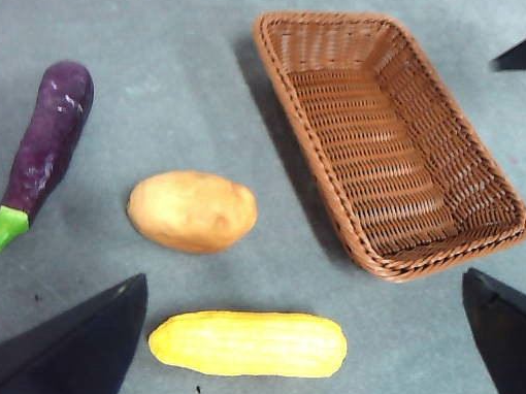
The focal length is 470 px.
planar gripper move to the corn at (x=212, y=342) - 6.1 centimetres to the left / 12.8 centimetres down
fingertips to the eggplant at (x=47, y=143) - 28.9 centimetres
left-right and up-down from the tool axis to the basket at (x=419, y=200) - 11.4 centimetres to the right / 10.3 centimetres down
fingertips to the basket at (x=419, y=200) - 36.2 centimetres
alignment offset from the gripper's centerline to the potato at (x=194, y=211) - 7.9 centimetres to the left / 5.7 centimetres down
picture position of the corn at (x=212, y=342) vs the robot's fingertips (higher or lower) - lower
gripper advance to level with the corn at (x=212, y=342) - 13.7 centimetres
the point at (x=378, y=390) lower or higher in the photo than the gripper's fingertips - lower
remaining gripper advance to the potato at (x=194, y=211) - 18.9 centimetres
